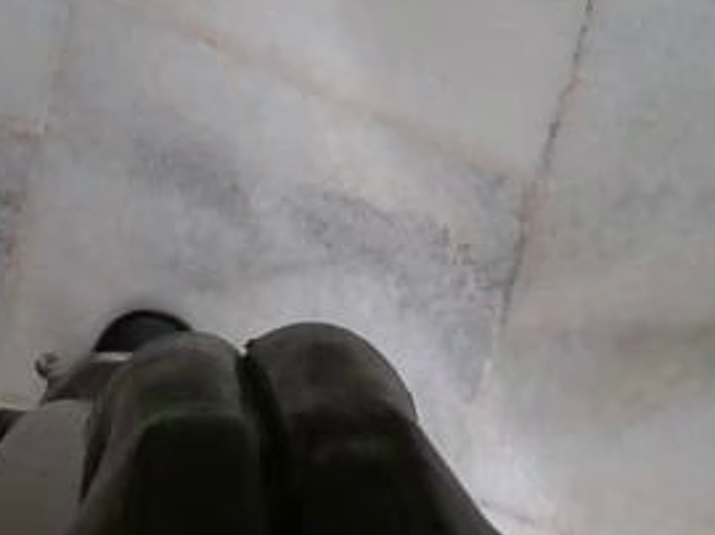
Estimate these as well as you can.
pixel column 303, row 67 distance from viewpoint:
0.606 m.
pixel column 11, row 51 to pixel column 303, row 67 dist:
0.165 m.
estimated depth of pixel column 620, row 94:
0.634 m.
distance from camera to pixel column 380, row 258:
0.618 m.
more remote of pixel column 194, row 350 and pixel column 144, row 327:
Pixel column 144, row 327.
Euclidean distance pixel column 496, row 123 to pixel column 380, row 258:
0.101 m.
